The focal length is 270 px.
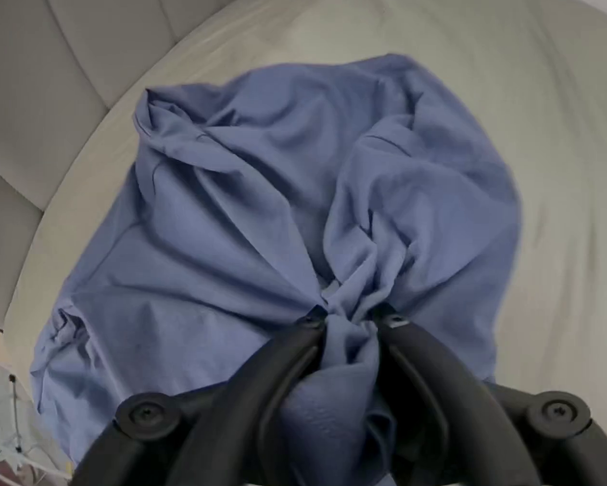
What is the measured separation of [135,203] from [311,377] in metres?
0.178

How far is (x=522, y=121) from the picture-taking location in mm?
161

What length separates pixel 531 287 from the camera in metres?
0.122

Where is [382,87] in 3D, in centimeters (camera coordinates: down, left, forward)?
(-12.1, -5.9, 18.3)

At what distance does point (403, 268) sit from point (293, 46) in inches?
10.93

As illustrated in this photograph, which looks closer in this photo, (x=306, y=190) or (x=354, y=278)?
(x=354, y=278)

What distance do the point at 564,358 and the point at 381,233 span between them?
138mm

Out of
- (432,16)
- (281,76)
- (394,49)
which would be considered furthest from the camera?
(432,16)

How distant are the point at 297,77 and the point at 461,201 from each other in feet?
0.525

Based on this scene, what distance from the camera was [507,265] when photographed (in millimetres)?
122

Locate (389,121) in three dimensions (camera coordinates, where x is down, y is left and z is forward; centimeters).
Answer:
(-8.4, -5.8, 16.9)

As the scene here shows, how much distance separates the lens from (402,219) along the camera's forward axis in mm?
126

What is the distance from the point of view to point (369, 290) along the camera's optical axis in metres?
0.121

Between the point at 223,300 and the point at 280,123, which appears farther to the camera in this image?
the point at 280,123

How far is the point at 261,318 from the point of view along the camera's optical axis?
13.9cm

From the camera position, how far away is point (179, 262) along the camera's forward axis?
0.517 feet

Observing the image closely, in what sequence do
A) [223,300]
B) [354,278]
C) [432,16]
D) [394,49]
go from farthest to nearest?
[432,16], [394,49], [223,300], [354,278]

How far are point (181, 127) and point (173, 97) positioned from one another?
4.6cm

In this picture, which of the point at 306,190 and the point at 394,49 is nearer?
the point at 306,190

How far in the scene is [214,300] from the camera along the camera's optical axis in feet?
0.479

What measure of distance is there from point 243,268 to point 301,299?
34 millimetres

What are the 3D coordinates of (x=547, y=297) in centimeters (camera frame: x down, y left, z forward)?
(4.0, -13.9, 11.7)

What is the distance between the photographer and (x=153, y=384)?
0.137 meters
